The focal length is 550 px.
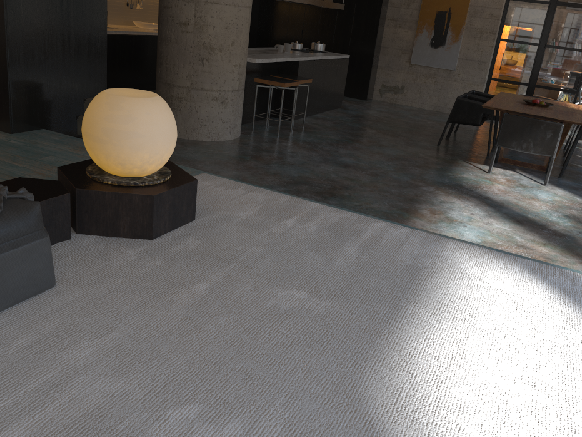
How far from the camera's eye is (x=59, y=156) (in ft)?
12.6

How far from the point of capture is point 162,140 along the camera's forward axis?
2.72 metres

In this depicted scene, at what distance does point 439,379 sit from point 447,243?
4.41ft

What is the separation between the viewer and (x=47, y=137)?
4252 mm

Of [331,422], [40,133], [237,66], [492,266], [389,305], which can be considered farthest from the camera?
[237,66]

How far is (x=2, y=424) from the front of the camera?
1503 millimetres

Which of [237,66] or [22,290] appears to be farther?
[237,66]

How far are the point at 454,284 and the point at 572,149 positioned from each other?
17.1 feet

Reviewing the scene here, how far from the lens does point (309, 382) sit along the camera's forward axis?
71.9 inches

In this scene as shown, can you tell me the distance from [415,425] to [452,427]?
0.12 metres

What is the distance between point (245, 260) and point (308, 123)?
239 inches

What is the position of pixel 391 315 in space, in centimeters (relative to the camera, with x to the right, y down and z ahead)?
(42, 40, 229)

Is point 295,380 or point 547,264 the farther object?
point 547,264

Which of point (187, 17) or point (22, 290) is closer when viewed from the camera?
point (22, 290)

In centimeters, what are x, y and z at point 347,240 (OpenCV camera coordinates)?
(31, 12, 302)

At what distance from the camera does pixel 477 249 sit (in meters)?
3.11

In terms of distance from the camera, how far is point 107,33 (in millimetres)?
8372

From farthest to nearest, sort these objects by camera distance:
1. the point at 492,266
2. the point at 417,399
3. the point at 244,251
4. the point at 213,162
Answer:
1. the point at 213,162
2. the point at 492,266
3. the point at 244,251
4. the point at 417,399

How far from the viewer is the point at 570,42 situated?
10.3 metres

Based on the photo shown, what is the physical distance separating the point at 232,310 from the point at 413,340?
71 cm

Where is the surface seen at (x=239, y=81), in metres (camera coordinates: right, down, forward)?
(-0.62, -1.65, 6.67)

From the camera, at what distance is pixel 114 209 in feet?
8.68

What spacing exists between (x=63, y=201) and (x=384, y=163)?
15.4 feet
